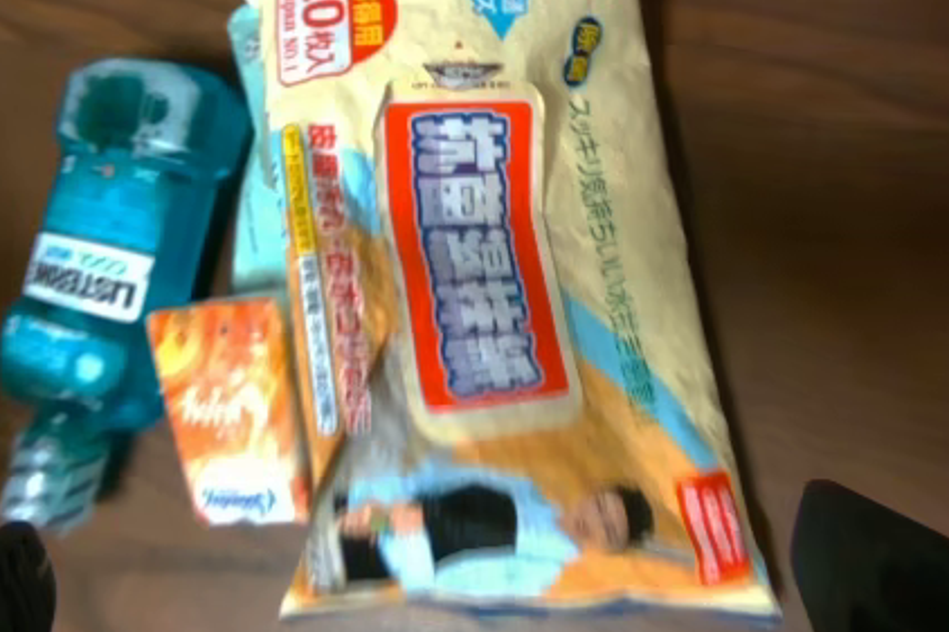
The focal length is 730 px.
If you covered the left half of this photo with your hand, would most of the blue mouthwash bottle seen at (x=154, y=118) still be visible?
=> no
Which should a helper touch first if told to work through the objects from left to right in this photo, the blue mouthwash bottle seen at (x=154, y=118) or the packet seen at (x=529, y=486)?
=> the blue mouthwash bottle
